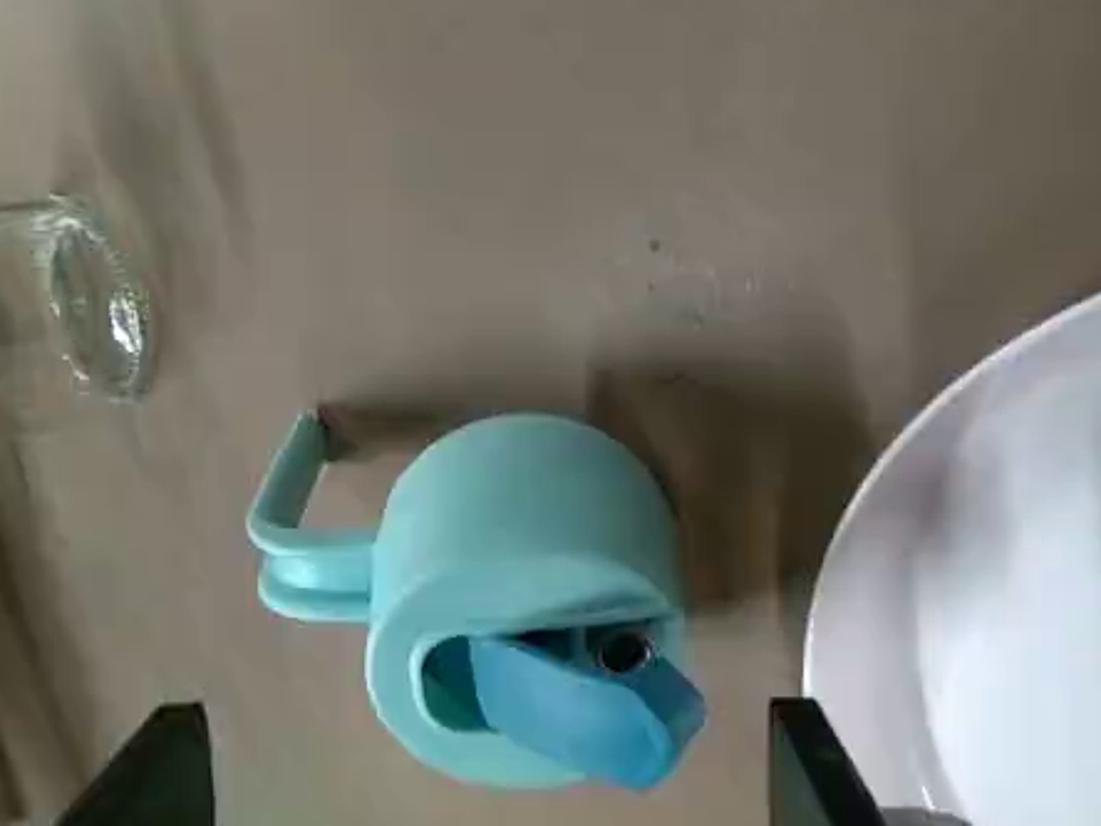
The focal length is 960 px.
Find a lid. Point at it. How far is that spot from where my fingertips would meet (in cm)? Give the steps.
Where the fingertips would meet: at (496, 710), depth ≈ 15.6 cm
Lid: at (509, 591), depth ≈ 16.5 cm
Forward = object depth - fingertip depth = 16.5 - 15.6 = 0.9 cm
Right of the fingertips ≈ 0.2 cm
Down from the fingertips ≈ -1.7 cm
Total distance = √(forward² + right² + down²) = √(0.9² + 0.2² + (-1.7)²) = 1.9 cm
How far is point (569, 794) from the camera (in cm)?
26.8
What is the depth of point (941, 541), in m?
0.16
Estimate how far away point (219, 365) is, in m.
0.32
